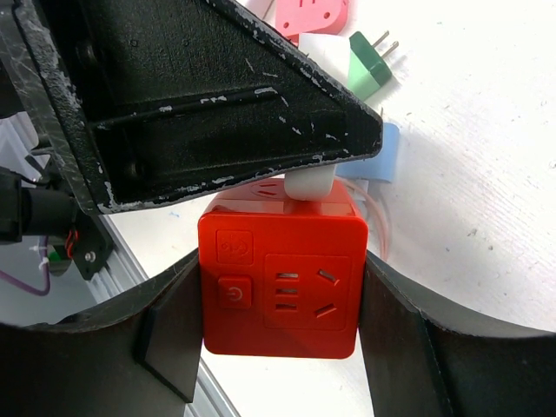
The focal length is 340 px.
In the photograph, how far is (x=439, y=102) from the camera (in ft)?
0.833

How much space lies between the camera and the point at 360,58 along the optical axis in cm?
25.8

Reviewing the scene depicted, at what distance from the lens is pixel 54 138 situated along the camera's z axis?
3.21 inches

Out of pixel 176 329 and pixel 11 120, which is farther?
pixel 11 120

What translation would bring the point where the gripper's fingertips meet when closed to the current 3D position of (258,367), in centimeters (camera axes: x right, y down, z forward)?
(-2.4, 12.7, 17.2)

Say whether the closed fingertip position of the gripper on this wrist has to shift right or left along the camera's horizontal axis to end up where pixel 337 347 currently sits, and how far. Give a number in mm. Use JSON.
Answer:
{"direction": "right", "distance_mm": 21}

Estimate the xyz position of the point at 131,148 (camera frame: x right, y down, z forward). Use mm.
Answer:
(-43, -18, 95)

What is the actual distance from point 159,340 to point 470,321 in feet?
0.238

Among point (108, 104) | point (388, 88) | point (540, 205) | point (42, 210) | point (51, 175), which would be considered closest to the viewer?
point (108, 104)

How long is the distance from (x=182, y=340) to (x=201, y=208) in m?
0.272

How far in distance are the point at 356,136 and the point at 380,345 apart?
63 millimetres

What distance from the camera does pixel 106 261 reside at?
1.446 feet

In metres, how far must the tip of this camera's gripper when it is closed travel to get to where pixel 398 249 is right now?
0.145

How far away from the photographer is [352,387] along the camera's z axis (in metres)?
0.276

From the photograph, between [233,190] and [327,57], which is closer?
[233,190]

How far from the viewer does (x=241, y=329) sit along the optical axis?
0.127 m

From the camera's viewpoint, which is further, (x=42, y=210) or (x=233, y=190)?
(x=42, y=210)

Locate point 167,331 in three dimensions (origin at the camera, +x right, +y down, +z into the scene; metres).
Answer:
(-0.032, 0.032, 0.092)

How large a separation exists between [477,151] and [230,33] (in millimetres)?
215

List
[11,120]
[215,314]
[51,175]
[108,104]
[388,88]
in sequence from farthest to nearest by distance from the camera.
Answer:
[11,120], [51,175], [388,88], [215,314], [108,104]

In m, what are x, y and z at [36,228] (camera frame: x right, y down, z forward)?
(-0.309, 0.018, 0.419)

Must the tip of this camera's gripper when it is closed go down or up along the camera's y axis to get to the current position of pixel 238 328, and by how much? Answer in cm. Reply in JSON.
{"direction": "down", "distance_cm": 2.5}

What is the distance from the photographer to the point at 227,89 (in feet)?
0.298

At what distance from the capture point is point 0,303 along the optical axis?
0.563 metres

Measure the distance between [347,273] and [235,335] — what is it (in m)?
0.048

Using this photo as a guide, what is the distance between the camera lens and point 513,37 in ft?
0.761

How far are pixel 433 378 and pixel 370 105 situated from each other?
9.84 inches
